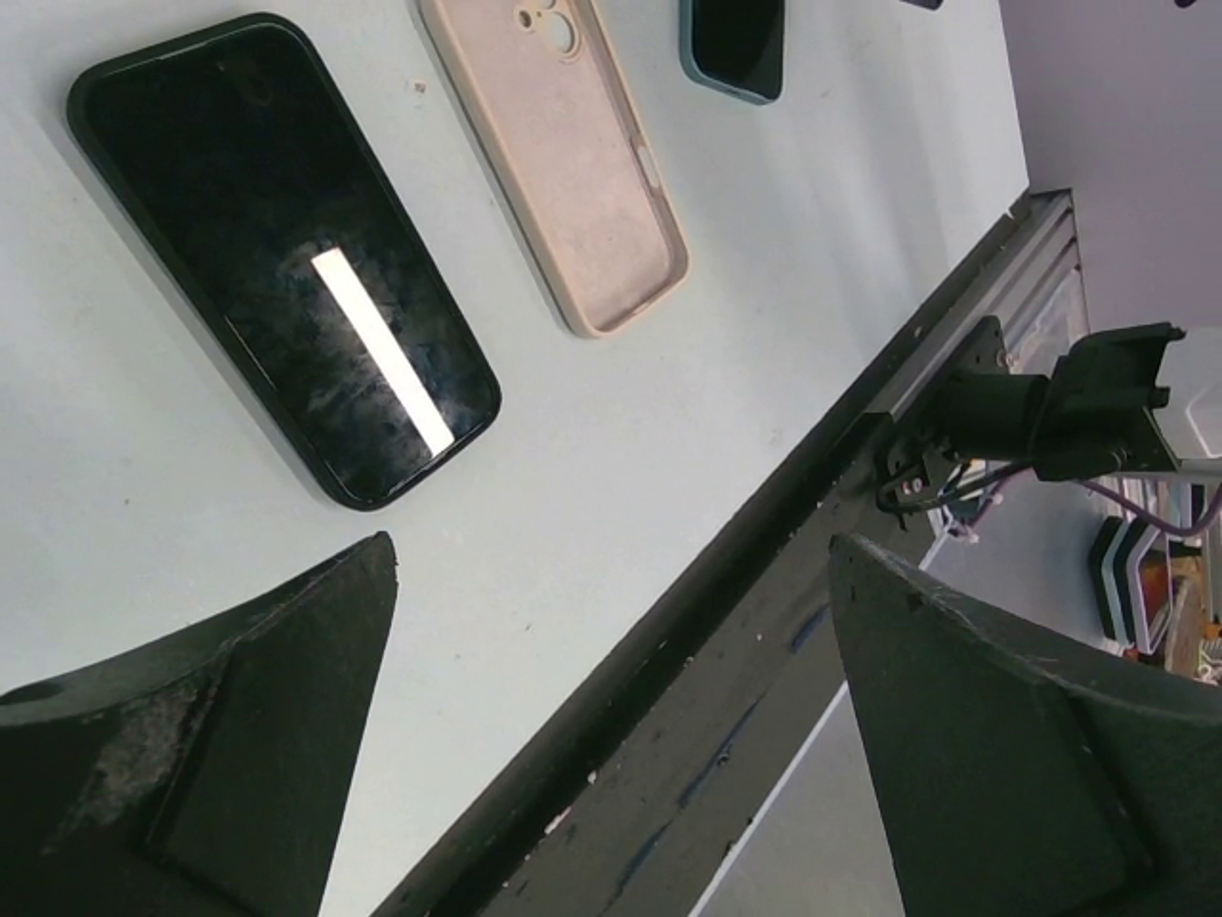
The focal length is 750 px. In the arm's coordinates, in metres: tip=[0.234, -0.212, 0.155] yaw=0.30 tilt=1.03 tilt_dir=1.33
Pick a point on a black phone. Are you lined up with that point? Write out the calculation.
Black phone: pixel (222, 134)
Where the gripper would land if lowered vertically: (348, 500)
Error right in the picture ≈ -0.036 m
Error up in the picture ≈ 0.113 m
Picture right, in the arm's axes = (cos(yaw), sin(yaw)) = (cos(0.30), sin(0.30)) = (0.955, 0.296)
Picture up, in the arm's axes = (-sin(yaw), cos(yaw)) = (-0.296, 0.955)
Move = error right * picture right + error up * picture up = -0.036 * (0.955, 0.296) + 0.113 * (-0.296, 0.955) = (-0.068, 0.097) m
Goal = tip + move = (0.234, -0.212) + (-0.068, 0.097) = (0.166, -0.115) m
Length of the move = sqrt((-0.068)^2 + 0.097^2) = 0.118 m
Lined up (within 0.02 m)? 0.118 >= 0.02, so no
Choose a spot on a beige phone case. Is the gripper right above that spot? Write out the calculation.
Beige phone case: pixel (531, 67)
Where the gripper would land if lowered vertically: (348, 500)
Error right in the picture ≈ 0.080 m
Error up in the picture ≈ 0.169 m
Picture right, in the arm's axes = (cos(yaw), sin(yaw)) = (cos(0.30), sin(0.30)) = (0.955, 0.296)
Picture up, in the arm's axes = (-sin(yaw), cos(yaw)) = (-0.296, 0.955)
Move = error right * picture right + error up * picture up = 0.080 * (0.955, 0.296) + 0.169 * (-0.296, 0.955) = (0.026, 0.185) m
Goal = tip + move = (0.234, -0.212) + (0.026, 0.185) = (0.260, -0.027) m
Length of the move = sqrt(0.026^2 + 0.185^2) = 0.187 m
Lined up (within 0.02 m)? 0.187 >= 0.02, so no
